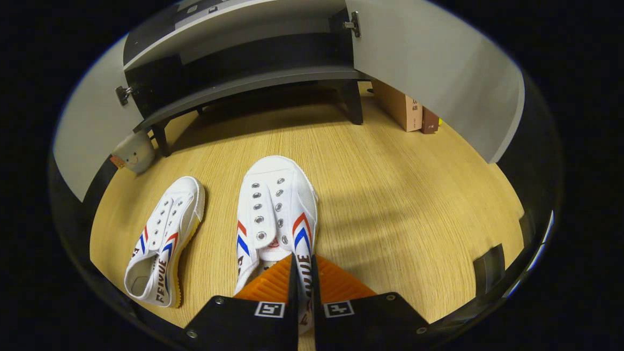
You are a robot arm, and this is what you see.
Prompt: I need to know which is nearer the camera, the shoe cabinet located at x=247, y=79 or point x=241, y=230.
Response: Point x=241, y=230

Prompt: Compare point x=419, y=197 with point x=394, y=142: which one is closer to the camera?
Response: Point x=419, y=197

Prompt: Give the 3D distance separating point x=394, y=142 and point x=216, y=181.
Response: 29.1 cm

